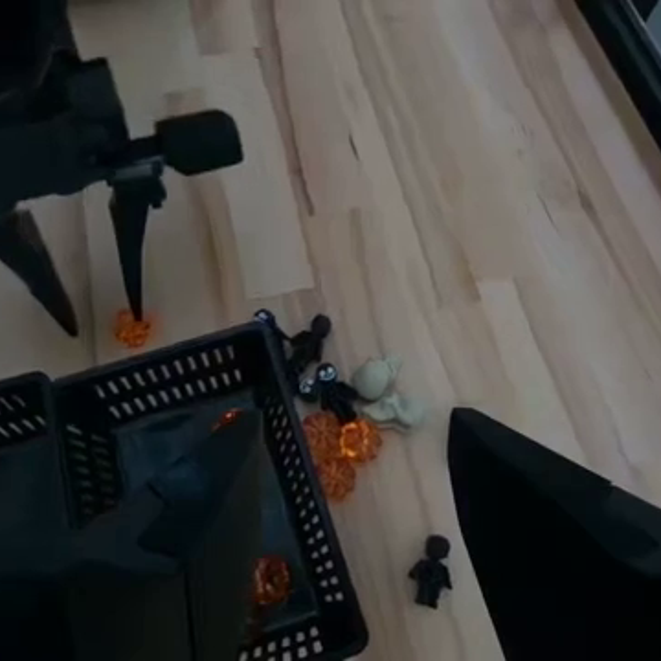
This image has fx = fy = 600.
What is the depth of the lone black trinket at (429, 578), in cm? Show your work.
True size ≈ 3.3 cm
Edge pixels: (428, 537), (431, 608)
Size in the image = sqrt((431 - 428)^2 + (608 - 537)^2) = 71 px
Distance = focal length * true size / size in the image = 600 * 3.3 / 71 = 27.9 cm
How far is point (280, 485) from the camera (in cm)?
31.9
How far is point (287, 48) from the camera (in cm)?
44.9
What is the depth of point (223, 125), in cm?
29.0
